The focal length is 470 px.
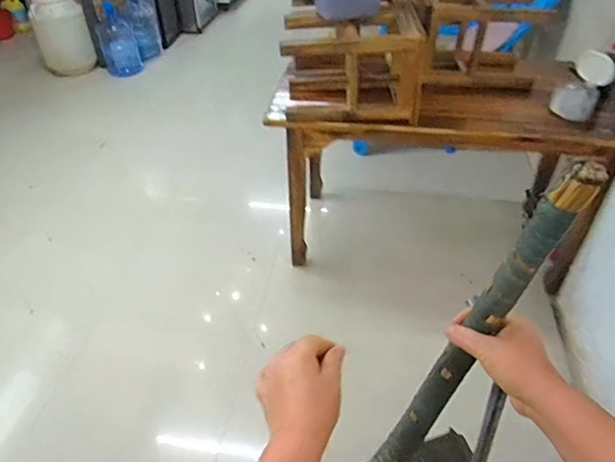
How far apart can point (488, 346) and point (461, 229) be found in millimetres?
1884

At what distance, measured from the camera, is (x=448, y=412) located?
116.0 centimetres

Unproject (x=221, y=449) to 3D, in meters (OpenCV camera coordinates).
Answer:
(-0.291, 0.734, 1.601)

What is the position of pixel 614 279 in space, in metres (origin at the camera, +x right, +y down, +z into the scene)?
(0.922, 0.144, 1.459)

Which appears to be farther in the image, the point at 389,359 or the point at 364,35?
the point at 389,359

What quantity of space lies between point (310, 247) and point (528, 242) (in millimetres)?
1561

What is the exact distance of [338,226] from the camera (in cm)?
252.7

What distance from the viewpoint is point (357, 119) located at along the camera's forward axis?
149.3 centimetres

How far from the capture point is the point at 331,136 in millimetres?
1529

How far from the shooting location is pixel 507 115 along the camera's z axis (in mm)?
1575

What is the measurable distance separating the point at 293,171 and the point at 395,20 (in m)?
0.607

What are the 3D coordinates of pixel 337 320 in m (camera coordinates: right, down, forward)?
(0.117, 0.352, 1.889)

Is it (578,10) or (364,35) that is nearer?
(364,35)

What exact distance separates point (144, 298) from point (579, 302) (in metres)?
1.691

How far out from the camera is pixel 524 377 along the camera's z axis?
452mm

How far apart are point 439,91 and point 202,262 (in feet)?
3.962

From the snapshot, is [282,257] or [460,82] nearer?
[460,82]

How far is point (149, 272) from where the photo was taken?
2.084 metres

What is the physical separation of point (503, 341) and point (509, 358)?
0.066 ft

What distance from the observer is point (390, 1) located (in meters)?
1.675

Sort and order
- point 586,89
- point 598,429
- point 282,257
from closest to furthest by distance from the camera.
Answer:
point 598,429, point 586,89, point 282,257

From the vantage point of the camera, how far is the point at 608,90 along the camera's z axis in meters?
1.468

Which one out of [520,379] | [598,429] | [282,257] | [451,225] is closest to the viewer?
[598,429]
